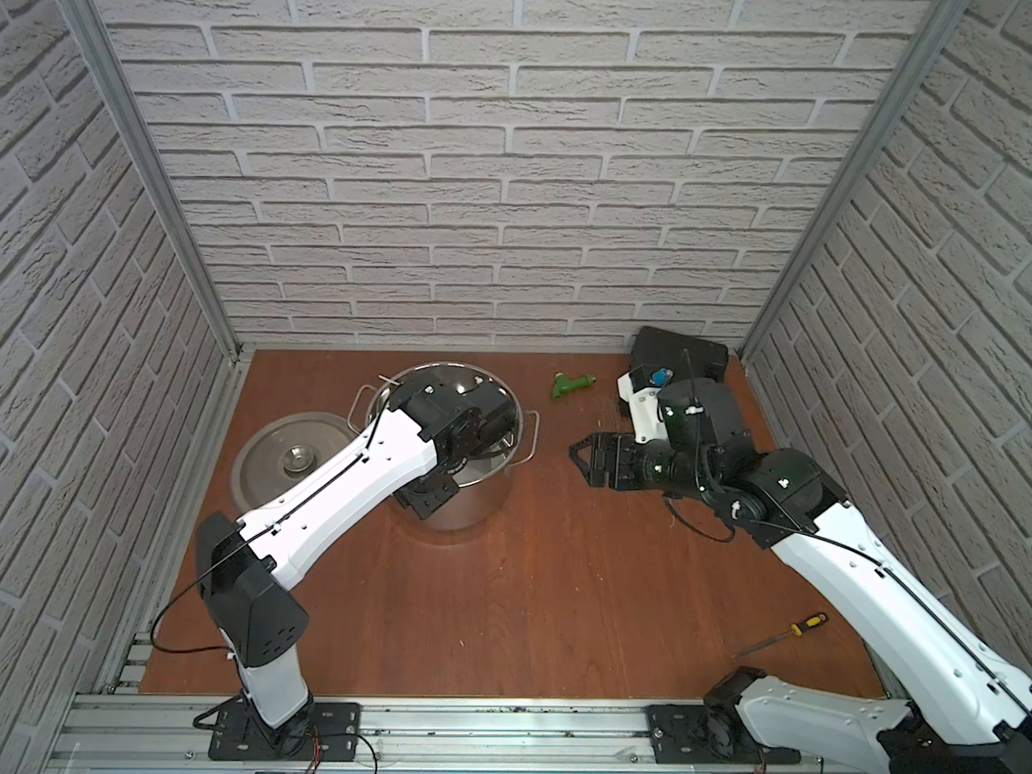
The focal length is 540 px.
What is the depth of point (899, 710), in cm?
49.3
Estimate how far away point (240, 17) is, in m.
0.772
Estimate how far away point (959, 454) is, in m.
0.732
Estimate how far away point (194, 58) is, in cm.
80.8
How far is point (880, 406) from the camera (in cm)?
87.3
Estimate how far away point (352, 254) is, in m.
1.084
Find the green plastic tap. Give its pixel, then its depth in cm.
(562, 384), 115.5 cm
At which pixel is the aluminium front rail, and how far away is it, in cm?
(407, 737), 77.2 cm
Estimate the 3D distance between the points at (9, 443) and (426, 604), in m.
0.603
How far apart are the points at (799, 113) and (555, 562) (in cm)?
83.5
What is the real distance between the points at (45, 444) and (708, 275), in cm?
117.6
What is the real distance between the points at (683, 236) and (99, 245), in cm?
100.5
